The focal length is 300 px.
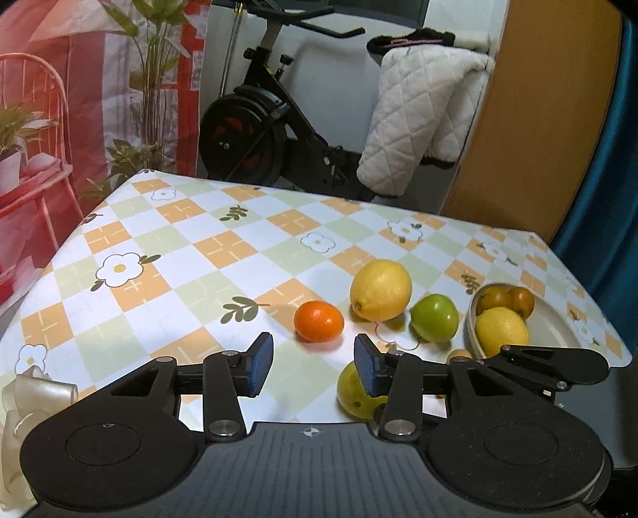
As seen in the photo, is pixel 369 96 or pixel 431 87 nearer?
pixel 431 87

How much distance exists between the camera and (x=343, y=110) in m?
1.202

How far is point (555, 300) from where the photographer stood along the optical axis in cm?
37.5

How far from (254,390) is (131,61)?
0.890m

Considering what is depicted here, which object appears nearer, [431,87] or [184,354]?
[184,354]

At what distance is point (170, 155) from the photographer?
87.3 cm

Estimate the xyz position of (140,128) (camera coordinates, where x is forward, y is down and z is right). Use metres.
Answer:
(0.712, -0.423, -0.511)

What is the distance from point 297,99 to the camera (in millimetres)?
1246

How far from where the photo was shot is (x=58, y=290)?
22.6 cm

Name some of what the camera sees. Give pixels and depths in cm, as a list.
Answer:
- pale bowl [558,323]: 29.5 cm
- big lemon [381,290]: 25.3 cm
- green apple [435,318]: 25.4 cm
- yellow-green fruit [351,393]: 18.7 cm
- checked tablecloth [191,255]: 31.0 cm

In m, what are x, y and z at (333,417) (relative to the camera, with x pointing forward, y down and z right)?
(0.201, 0.108, 0.016)

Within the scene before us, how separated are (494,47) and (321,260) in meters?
0.930

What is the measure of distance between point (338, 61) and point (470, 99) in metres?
0.683

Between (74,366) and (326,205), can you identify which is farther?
(326,205)

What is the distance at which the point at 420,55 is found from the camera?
2.140ft

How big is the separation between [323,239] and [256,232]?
0.085 m

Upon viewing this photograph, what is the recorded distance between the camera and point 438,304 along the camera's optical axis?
0.843ft

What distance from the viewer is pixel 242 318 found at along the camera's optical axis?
10.17 inches
